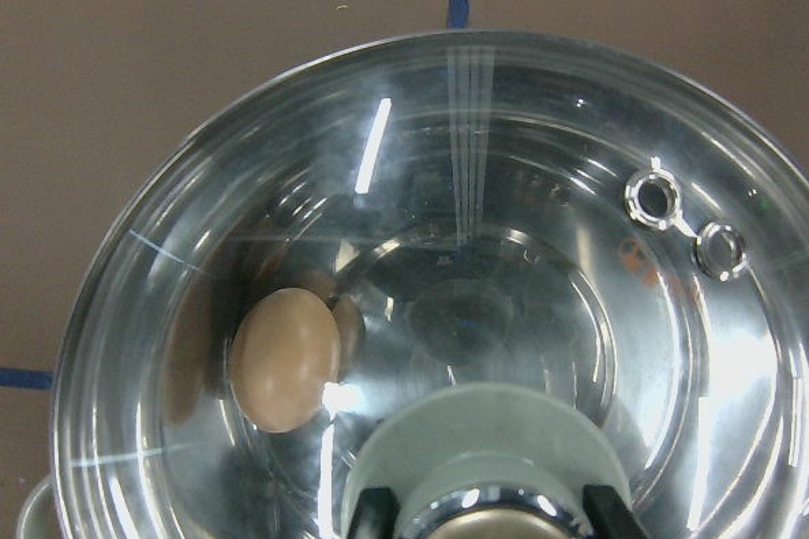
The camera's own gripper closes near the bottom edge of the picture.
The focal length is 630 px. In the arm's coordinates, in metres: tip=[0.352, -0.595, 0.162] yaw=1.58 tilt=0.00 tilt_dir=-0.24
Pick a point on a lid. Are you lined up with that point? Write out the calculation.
Lid: at (562, 283)
Spot straight below the gripper: (486, 521)
Error right in the image: about 0.039 m
Error up in the image: about 0.049 m
Image right, in the arm's axes = (cos(yaw), sin(yaw)) = (cos(1.58), sin(1.58)) = (-0.009, 1.000)
Image up, in the arm's axes = (-sin(yaw), cos(yaw)) = (-1.000, -0.009)
Move = error right * image right + error up * image up = 0.039 * (-0.009, 1.000) + 0.049 * (-1.000, -0.009) = (-0.049, 0.039) m
Target = tip + move = (0.352, -0.595) + (-0.049, 0.039) = (0.303, -0.556) m
Distance to move = sqrt((-0.049)^2 + 0.039^2) = 0.063 m
Lined up (within 0.02 m)? 0.063 >= 0.02, so no
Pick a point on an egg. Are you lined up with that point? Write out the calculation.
Egg: at (287, 341)
Spot straight below the gripper: (486, 521)
Error right in the image: about -0.070 m
Error up in the image: about 0.031 m
Image right, in the arm's axes = (cos(yaw), sin(yaw)) = (cos(1.58), sin(1.58)) = (-0.009, 1.000)
Image up, in the arm's axes = (-sin(yaw), cos(yaw)) = (-1.000, -0.009)
Move = error right * image right + error up * image up = -0.070 * (-0.009, 1.000) + 0.031 * (-1.000, -0.009) = (-0.030, -0.070) m
Target = tip + move = (0.352, -0.595) + (-0.030, -0.070) = (0.322, -0.665) m
Distance to move = sqrt((-0.030)^2 + (-0.070)^2) = 0.076 m
Lined up (within 0.02 m)? 0.076 >= 0.02, so no
